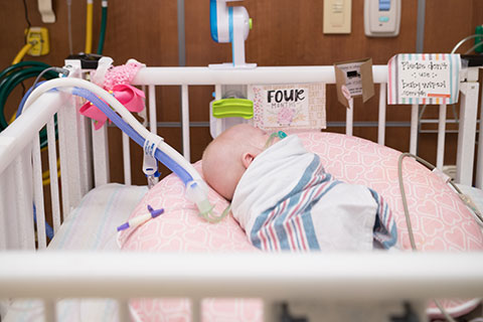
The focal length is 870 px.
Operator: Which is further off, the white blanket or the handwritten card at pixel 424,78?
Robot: Probably the handwritten card.
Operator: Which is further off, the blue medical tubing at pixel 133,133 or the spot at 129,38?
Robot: Probably the spot at 129,38.
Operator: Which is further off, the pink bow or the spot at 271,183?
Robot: Probably the pink bow.
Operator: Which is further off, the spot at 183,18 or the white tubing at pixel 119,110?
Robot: Probably the spot at 183,18.
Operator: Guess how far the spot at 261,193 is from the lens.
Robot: Depth: 1.77 metres.
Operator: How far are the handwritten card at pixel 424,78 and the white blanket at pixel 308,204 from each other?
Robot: I'd say 0.56 metres.
